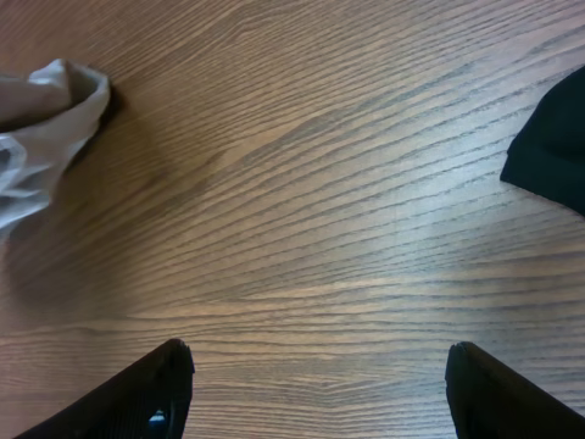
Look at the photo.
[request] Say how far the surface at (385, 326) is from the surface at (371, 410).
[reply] 65 mm
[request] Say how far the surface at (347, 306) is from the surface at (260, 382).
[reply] 105 mm
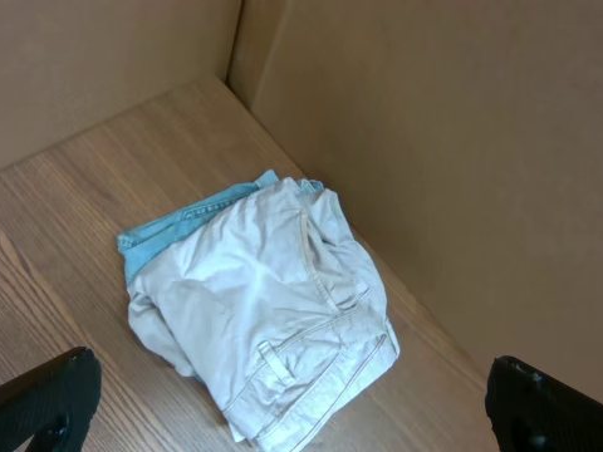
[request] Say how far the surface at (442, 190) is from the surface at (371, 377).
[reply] 232 mm
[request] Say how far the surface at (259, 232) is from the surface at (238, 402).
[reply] 187 mm
